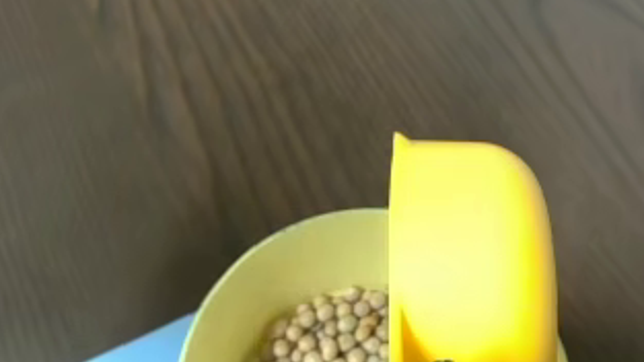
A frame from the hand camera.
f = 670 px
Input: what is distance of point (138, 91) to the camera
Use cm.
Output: 36.2 centimetres.
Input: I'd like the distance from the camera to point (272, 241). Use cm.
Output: 22.2 centimetres.
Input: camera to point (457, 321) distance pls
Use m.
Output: 0.118 metres.
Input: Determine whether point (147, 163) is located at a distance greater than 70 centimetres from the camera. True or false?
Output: False.
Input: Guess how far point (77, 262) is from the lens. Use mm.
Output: 310 millimetres.
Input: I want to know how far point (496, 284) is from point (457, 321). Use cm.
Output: 1.0 centimetres.
